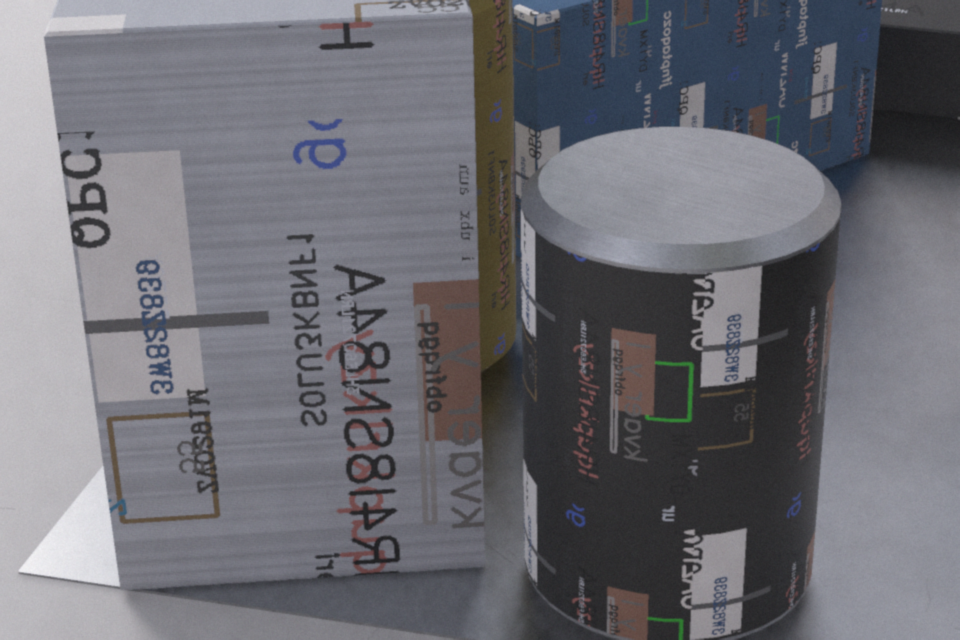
Q1. If I'm looking through this camera, how far away is the box at pixel (277,281) (cm)? Roughly is fine.
A1. It's roughly 44 centimeters from the lens.

Q2. The spot at (502,417) vs the can at pixel (675,379): is the first one farther from the camera?
A2. Yes

Q3. What distance separates the spot at (889,399) from the camera (cm)? Roughly is fine.
A3. Roughly 55 centimeters.

Q4. Is the spot at (305,320) less than 30 centimeters from the camera?
A4. No

Q5. how far away is the spot at (431,321) from the camera in this shot
I need it in cm. Roughly is fine.
A5. Depth: 45 centimeters.

Q6. Is the spot at (805,420) out past 100 centimeters from the camera?
A6. No

Q7. I'd like to know which is nearer the camera: the spot at (613,536) or the spot at (780,66).
A7. The spot at (613,536) sits closer.

